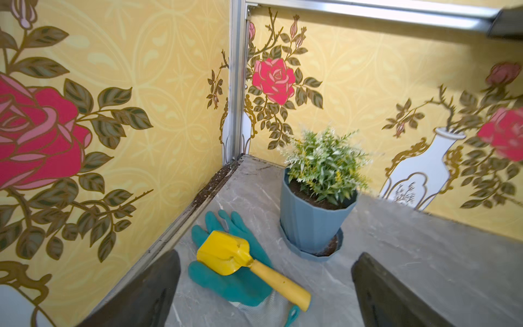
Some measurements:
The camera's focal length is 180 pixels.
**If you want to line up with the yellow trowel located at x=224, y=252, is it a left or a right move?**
Left

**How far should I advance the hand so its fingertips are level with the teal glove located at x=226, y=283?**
105mm

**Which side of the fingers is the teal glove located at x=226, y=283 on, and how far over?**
Left by 55mm

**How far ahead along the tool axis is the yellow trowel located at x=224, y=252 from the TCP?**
143mm

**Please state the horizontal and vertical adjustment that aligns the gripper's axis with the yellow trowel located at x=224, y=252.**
Left by 64mm, down by 179mm

